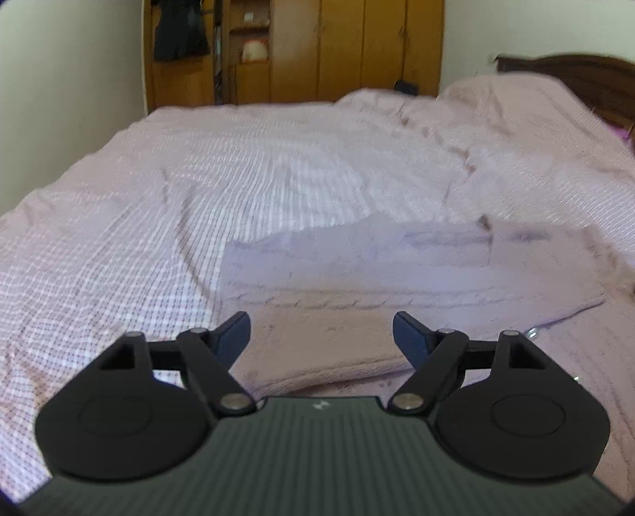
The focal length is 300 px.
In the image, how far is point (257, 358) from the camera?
0.601ft

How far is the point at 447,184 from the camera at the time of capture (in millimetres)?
494

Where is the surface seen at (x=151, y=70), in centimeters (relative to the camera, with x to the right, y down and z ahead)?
(-197.9, -209.4, 253.5)

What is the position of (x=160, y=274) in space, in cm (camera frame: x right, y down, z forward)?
(-15.3, 2.2, 25.1)

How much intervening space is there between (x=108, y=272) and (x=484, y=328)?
35.6 cm

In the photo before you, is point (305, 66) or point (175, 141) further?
point (305, 66)

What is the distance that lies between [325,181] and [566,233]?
402mm

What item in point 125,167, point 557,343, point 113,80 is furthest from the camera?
point 113,80

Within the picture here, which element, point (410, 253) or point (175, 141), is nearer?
point (410, 253)

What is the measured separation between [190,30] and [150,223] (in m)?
3.042

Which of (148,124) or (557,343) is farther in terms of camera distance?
(148,124)

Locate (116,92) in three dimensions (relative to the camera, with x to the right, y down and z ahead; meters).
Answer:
(-2.014, -1.549, 2.050)

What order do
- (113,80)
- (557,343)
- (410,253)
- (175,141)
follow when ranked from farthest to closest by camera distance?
(113,80) → (175,141) → (410,253) → (557,343)

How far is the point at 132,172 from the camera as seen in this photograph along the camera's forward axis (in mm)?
483

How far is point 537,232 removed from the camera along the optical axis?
0.343m

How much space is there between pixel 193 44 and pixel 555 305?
333.3 cm

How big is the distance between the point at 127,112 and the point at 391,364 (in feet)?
10.994

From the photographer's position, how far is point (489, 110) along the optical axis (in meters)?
1.118

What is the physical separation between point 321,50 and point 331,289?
111.07 inches

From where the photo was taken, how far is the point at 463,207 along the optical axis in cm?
41.5

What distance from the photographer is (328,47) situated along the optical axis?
2311mm

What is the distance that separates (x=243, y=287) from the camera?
0.249 meters

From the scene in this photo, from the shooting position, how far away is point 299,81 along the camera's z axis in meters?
2.455
